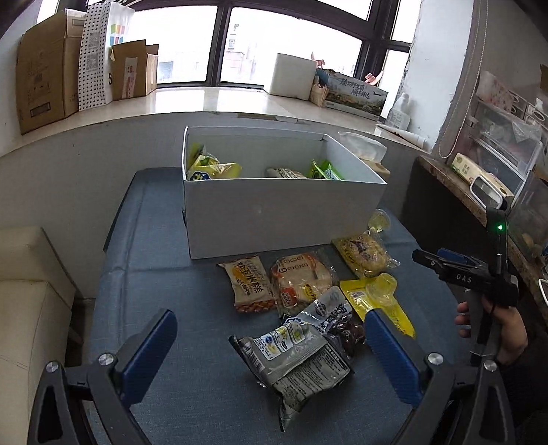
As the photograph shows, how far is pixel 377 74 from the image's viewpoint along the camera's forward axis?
2.953 feet

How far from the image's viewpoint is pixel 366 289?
293mm

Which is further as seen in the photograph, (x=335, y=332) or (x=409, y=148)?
(x=409, y=148)

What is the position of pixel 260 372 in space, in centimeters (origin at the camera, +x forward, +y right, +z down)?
(15.8, -1.1, 12.2)

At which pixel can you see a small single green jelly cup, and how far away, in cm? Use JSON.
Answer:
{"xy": [379, 221], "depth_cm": 41.2}

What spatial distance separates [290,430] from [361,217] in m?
0.312

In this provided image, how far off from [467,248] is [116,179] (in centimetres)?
147.8

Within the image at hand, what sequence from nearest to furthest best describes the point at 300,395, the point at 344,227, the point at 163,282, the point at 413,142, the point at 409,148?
the point at 300,395, the point at 163,282, the point at 344,227, the point at 409,148, the point at 413,142

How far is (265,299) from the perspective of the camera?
25.5 cm

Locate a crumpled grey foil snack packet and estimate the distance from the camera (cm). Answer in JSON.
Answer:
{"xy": [295, 362], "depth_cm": 17.1}

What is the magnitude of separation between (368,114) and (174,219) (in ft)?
2.925

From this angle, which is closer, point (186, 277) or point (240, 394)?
point (240, 394)

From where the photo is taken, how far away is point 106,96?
498 millimetres

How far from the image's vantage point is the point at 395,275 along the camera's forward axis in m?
0.335

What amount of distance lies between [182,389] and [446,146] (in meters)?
0.991

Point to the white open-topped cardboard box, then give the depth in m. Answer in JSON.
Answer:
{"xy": [276, 207], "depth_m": 0.279}

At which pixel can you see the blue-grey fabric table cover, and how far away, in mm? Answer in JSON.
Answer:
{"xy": [158, 284], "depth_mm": 249}

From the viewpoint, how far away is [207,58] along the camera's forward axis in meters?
0.770

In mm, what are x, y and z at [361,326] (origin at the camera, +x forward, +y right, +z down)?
(241, 108, 124)

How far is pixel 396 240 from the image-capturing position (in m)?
0.413

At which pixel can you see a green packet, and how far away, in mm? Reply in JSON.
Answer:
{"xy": [324, 172], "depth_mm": 445}

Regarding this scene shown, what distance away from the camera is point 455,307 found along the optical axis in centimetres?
30.1

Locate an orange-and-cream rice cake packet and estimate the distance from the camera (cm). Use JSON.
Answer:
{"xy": [249, 284], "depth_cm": 25.6}
